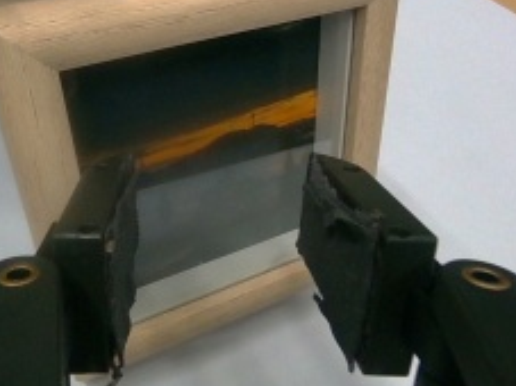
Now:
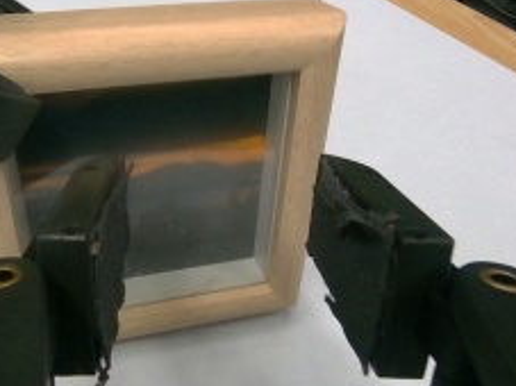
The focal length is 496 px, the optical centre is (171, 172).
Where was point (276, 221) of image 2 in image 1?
hidden
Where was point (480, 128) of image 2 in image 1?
out of view
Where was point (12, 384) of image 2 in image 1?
on the gripper
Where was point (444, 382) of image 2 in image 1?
on the gripper
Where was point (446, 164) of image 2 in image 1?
out of view
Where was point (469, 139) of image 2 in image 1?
out of view
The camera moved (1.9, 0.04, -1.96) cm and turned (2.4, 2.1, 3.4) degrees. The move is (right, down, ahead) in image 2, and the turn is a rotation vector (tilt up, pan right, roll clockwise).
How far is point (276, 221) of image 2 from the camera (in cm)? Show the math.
Same point in image 1: hidden, so can't triangulate
Depth by eye ≈ 17.5 cm
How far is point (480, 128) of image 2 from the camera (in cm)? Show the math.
Same point in image 1: out of view, so can't triangulate
Depth by eye ≈ 30.3 cm
